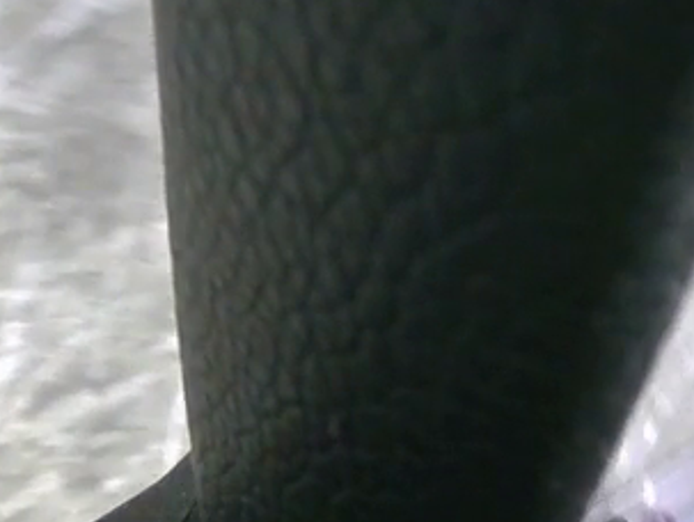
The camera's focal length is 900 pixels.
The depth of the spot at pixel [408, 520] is 6.3 centimetres.
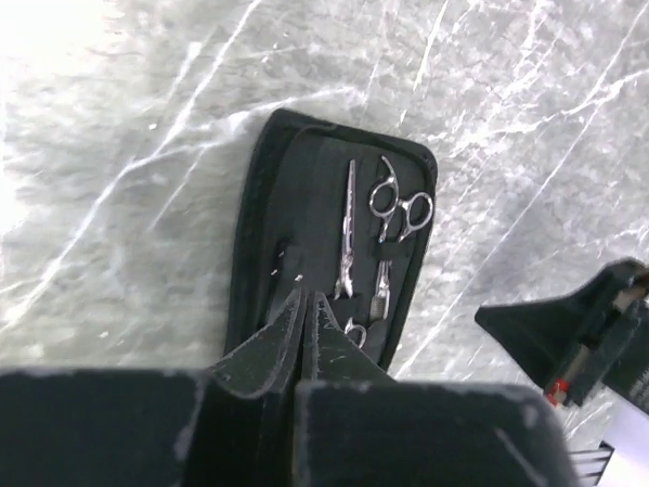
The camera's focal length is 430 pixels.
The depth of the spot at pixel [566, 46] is 36.2 centimetres.
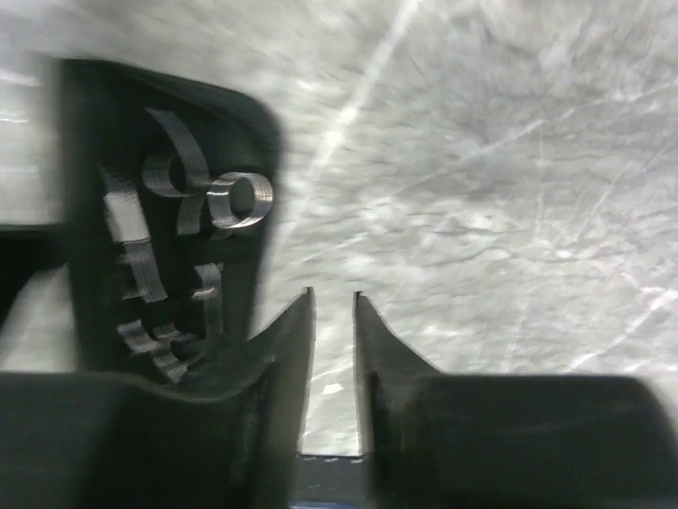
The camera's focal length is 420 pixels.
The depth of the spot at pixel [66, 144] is 20.2 centimetres.
